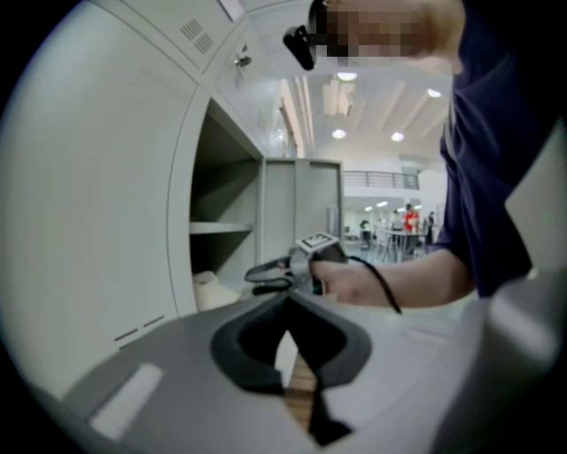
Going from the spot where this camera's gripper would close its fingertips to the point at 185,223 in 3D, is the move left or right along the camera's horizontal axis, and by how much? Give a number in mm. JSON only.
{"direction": "left", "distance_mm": 134}

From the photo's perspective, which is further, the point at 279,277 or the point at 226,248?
the point at 226,248

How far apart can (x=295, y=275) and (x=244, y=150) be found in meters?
0.348

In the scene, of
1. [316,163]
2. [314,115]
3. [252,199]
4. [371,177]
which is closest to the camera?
[316,163]

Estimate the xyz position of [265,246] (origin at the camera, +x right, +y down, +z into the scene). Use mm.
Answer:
(-57, 62, 401)

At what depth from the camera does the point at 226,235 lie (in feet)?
1.547

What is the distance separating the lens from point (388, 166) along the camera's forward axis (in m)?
4.582

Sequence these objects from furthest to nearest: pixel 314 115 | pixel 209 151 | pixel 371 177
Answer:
pixel 371 177 → pixel 314 115 → pixel 209 151

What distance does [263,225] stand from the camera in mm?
385

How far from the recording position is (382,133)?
4.400 m

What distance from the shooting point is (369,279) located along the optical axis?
0.498 feet

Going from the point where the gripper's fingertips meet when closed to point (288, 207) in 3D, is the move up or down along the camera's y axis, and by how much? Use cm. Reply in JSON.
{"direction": "up", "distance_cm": 11.2}

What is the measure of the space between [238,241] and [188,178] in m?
0.333

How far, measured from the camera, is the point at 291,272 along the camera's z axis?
0.220 meters

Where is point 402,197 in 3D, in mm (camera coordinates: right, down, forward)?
(5131, -1280, 4569)

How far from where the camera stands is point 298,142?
15.378 feet

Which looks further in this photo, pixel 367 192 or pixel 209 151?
pixel 367 192

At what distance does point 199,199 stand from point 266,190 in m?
0.322

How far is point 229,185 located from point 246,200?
102 millimetres

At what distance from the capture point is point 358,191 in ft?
16.612

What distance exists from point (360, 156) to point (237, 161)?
618.7cm

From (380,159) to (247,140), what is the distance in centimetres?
662.9

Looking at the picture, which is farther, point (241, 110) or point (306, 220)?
point (306, 220)

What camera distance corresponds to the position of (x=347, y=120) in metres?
3.955

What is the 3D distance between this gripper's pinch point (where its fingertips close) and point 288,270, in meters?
0.114

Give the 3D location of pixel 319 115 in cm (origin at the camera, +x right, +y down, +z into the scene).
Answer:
(126.4, -397.5, 386.1)

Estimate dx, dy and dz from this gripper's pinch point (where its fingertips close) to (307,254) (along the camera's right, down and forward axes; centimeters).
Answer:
(2.9, -1.0, 9.2)
